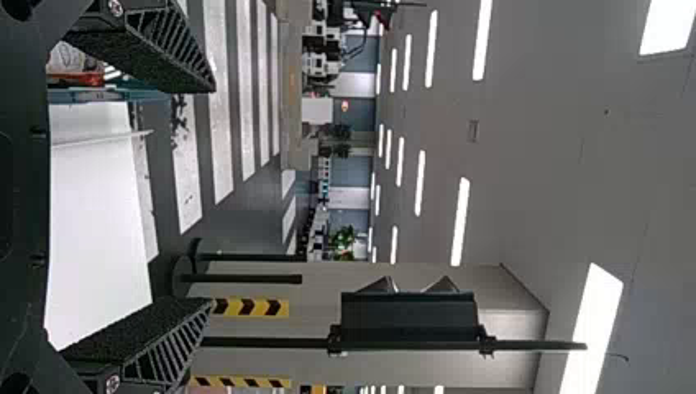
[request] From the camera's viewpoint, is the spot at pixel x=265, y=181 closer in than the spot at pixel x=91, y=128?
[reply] no
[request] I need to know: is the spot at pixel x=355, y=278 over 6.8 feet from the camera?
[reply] yes
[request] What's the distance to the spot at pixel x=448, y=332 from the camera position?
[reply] 6 feet
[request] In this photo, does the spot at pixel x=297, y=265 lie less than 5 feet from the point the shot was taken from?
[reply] no
